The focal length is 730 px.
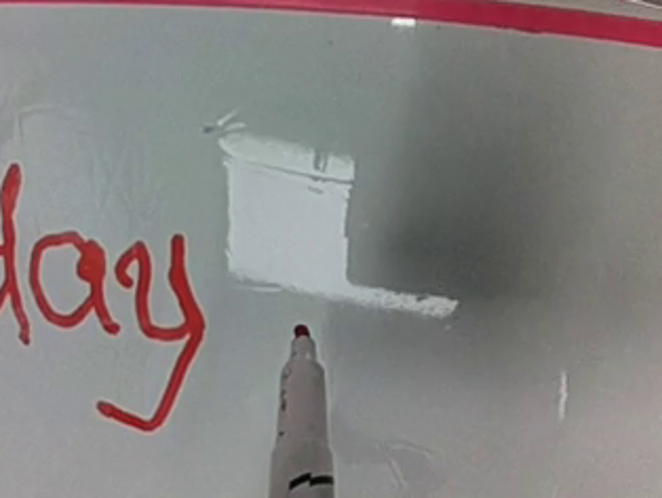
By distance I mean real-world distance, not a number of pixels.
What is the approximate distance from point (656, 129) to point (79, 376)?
16.9 cm

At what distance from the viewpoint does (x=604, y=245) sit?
0.543ft

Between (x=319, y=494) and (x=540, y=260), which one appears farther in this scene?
(x=540, y=260)

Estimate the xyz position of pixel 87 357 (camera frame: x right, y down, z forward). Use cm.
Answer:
(-6.9, 3.2, 19.9)

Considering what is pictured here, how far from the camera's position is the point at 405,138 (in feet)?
0.545

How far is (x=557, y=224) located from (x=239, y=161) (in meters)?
0.078

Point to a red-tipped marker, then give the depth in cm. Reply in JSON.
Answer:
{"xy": [298, 454], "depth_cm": 11.3}

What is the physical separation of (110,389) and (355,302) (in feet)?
0.254

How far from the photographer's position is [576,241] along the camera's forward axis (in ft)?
0.546

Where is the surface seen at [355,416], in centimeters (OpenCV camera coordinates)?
(0.7, 4.5, 19.0)

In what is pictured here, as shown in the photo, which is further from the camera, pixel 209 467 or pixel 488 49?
pixel 209 467

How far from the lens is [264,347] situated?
0.188 m

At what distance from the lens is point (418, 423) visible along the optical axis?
187 millimetres

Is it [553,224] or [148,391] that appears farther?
[148,391]

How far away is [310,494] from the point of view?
0.103 meters

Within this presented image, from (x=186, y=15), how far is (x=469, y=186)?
0.259 ft

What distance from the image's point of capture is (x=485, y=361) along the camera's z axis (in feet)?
0.587

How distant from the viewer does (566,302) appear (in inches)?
6.74
